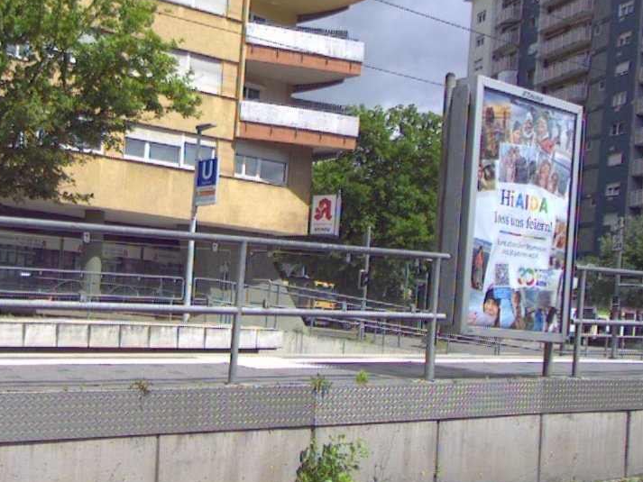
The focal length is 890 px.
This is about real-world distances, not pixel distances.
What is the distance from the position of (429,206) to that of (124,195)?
2434 cm

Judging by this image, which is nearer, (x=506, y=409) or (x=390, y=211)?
(x=506, y=409)

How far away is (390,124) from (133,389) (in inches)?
1658

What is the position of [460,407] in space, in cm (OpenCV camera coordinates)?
(99, 118, 686)

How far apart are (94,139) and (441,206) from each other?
19.8 meters

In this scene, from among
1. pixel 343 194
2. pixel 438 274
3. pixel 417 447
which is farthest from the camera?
pixel 343 194

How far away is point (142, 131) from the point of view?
30.8 meters

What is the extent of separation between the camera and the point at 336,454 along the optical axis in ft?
19.6

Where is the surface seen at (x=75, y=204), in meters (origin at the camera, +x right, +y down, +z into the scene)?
(-8.88, -1.32, 31.42)

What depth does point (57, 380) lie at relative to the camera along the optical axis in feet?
15.1

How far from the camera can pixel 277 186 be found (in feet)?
113

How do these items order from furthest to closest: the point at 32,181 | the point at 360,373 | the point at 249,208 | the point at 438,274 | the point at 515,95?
1. the point at 249,208
2. the point at 32,181
3. the point at 515,95
4. the point at 438,274
5. the point at 360,373

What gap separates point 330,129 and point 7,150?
588 inches

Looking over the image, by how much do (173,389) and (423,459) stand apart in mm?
2252

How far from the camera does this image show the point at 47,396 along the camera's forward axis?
4524 millimetres

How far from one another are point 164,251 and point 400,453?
3040 centimetres

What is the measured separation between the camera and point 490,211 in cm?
721

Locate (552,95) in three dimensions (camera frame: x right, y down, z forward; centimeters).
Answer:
(176, -110, 773)

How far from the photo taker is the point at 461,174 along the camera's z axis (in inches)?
277

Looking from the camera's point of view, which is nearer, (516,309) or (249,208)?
(516,309)

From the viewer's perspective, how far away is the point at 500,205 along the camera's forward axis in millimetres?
7339

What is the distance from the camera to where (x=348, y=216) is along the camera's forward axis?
138 feet

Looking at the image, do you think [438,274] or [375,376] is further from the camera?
[438,274]
